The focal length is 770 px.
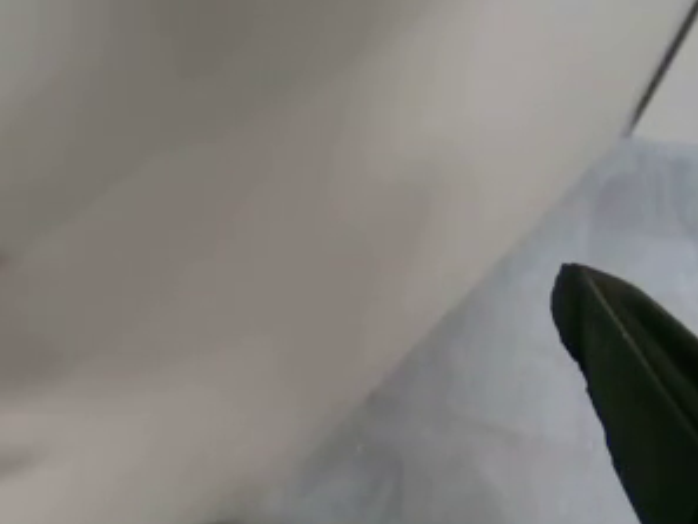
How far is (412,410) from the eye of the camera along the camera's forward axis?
66.1 cm

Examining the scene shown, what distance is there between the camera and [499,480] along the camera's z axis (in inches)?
25.17

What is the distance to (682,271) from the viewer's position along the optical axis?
0.67m

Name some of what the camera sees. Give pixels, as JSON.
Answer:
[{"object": "door panel", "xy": [170, 165]}]

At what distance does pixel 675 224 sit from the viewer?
67.7 centimetres

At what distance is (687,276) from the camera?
0.67 meters
